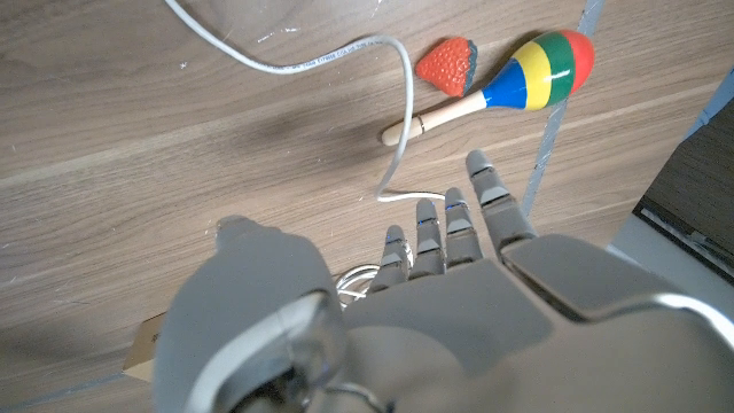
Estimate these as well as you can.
[request] What distance is the striped maraca at (522, 78) from the camera at, in cm? Format: JSON
[reply] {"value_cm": 22.2}
[request] the camera and point (346, 31) less than 50 cm apart? Format: JSON
[reply] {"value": true}
[request] Give me the depth of the toy strawberry at (446, 63). In cm, please. Format: JSON
[reply] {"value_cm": 21.5}
[request] Point (595, 199) is it farther from camera than point (645, 65)? Format: JSON
[reply] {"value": true}
[request] From the viewpoint of this shot, is point (465, 102) under 60 cm away? Format: JSON
[reply] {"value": true}
[request] depth of point (477, 115)
In cm, please. Format: JSON
[reply] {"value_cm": 28.3}
[request] Which is nearer to us in this shot, point (195, 140) or point (641, 236)? Format: JSON
[reply] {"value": "point (195, 140)"}
[request] Could you work out the distance between point (465, 102) and the striped maraca at (522, 78), in cm? Format: JSON
[reply] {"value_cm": 4.8}
